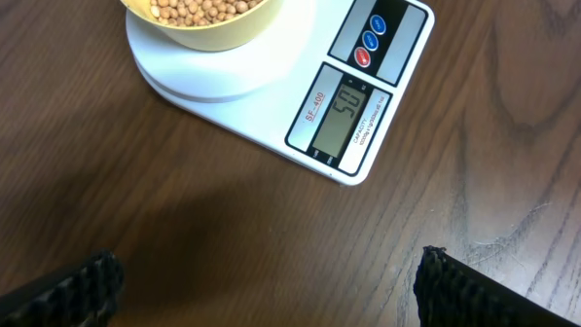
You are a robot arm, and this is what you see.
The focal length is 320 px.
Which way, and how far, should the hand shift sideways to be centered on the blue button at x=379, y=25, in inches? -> Approximately 3.2in to the right.
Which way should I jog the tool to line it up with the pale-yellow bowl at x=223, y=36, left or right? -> Confirmed: left.
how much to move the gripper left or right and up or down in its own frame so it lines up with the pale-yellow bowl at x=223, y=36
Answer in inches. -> It's 1.1in to the left and 2.1in up.
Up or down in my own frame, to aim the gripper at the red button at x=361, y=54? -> Go up.
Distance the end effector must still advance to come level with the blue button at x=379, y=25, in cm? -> 18.3cm or so.
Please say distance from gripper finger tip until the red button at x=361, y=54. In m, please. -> Something like 0.186m.
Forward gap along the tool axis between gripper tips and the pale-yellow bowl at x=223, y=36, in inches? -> Approximately 5.4in.
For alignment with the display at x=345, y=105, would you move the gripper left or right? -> Right, that's it.
